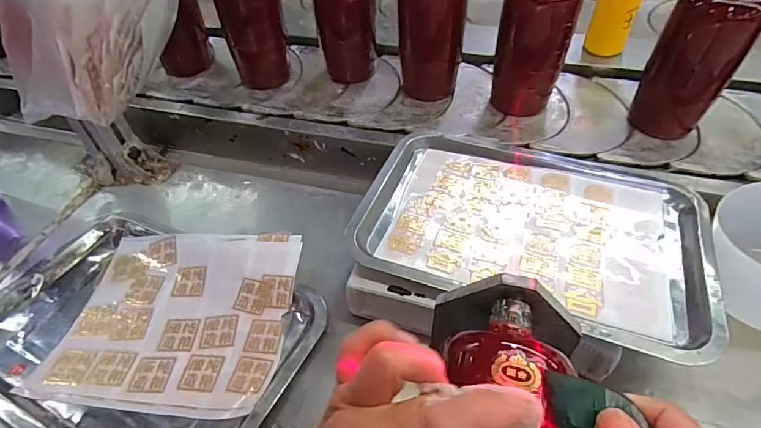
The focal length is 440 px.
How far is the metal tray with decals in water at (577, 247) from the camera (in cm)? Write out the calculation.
Edge pixels: (348, 223), (727, 318)
Actual size ≈ 36.5 cm
Size in the image = sqrt((727 - 348)^2 + (318 - 223)^2) = 391 px
Distance from the camera = focal length * actual size / size in the image = 440 * 36.5 / 391 = 41.1 cm
